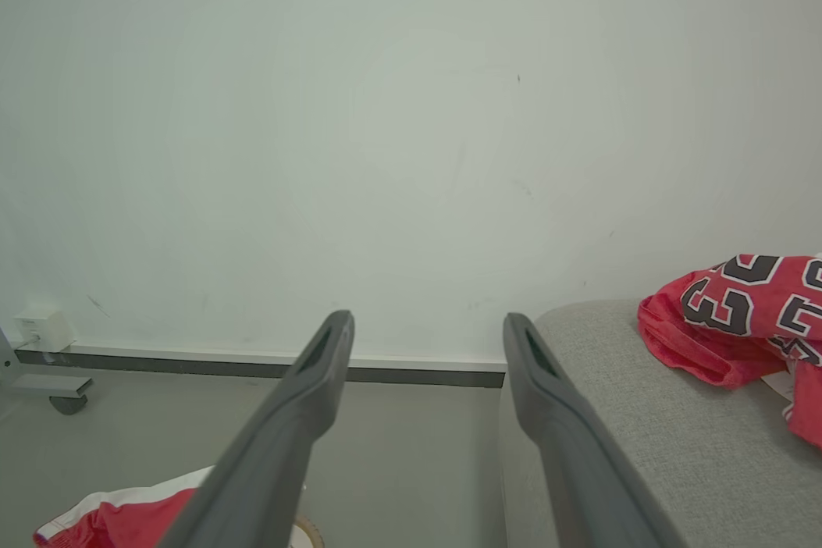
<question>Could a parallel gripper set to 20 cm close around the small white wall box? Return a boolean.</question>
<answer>true</answer>
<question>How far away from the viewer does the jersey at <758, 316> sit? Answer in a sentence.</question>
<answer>Relative to the camera, the jersey at <758, 316> sits at a depth of 27.0 cm.</answer>
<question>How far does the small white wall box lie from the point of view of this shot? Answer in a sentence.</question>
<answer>The z-distance from the camera to the small white wall box is 80.8 cm.</answer>
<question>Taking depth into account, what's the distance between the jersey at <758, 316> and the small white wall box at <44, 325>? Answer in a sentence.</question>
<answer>The distance from the jersey at <758, 316> to the small white wall box at <44, 325> is 124.5 cm.</answer>
